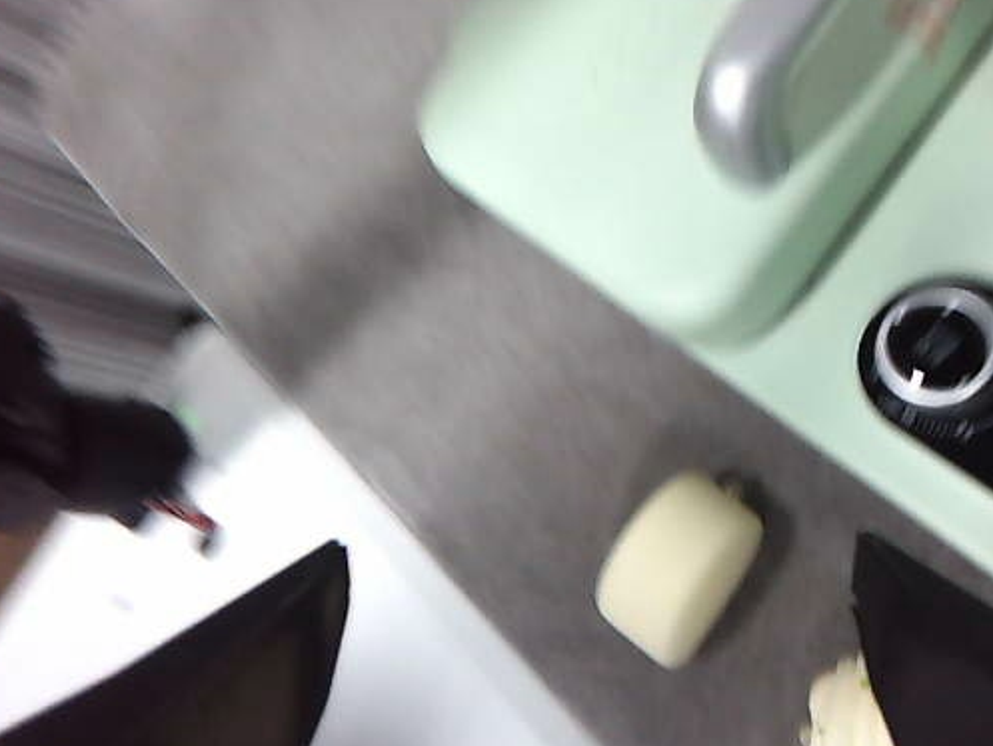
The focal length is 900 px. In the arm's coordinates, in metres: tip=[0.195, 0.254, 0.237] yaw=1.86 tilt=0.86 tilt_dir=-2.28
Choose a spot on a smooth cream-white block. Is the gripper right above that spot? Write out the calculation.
Smooth cream-white block: at (686, 549)
Spot straight below the gripper: (941, 618)
Gap right in the picture ≈ -0.070 m
Gap up in the picture ≈ 0.021 m
Picture right, in the arm's axes = (cos(yaw), sin(yaw)) = (cos(1.86), sin(1.86)) = (-0.285, 0.958)
Picture up, in the arm's axes = (-sin(yaw), cos(yaw)) = (-0.958, -0.285)
Move = gap right · picture right + gap up · picture up = -0.070 · (-0.285, 0.958) + 0.021 · (-0.958, -0.285) = (0.000, -0.073) m
Goal = tip + move = (0.195, 0.254) + (0.000, -0.073) = (0.195, 0.181) m
Length of the move = √(0.000² + (-0.073)²) = 0.073 m
Lined up (within 0.02 m)? 0.073 ≥ 0.02, so no
